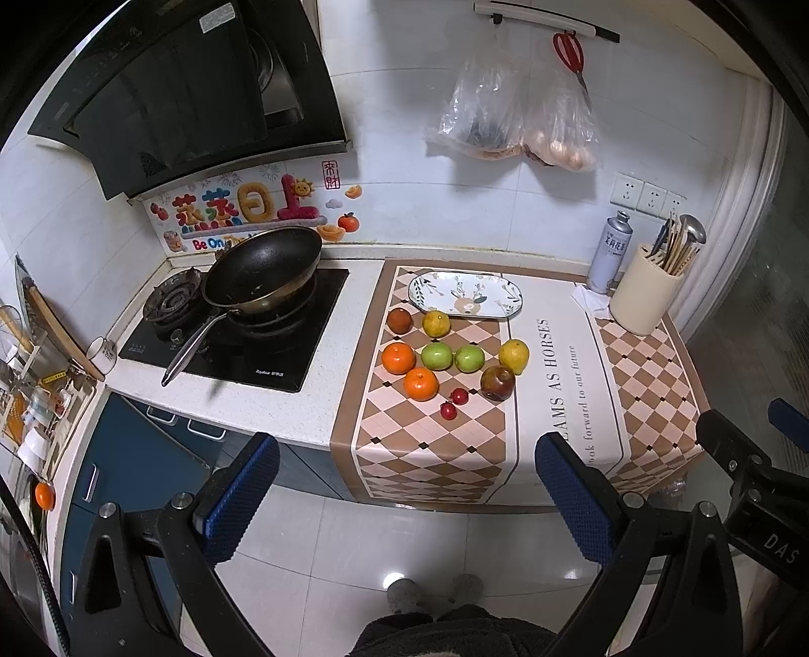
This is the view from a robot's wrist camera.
Excluding the object nearer the left edge of the view, which one remains, the black hob located at (x=276, y=361) or the orange located at (x=419, y=382)?
the orange
To push the orange located at (x=419, y=382) away from the black hob located at (x=276, y=361), should I put my hand on the right or left side of the orange located at (x=419, y=382), as seen from the camera?
left
Which would take fewer copies to span the length of a table: the oval plate located at (x=456, y=293) or the orange located at (x=419, y=382)?
the oval plate
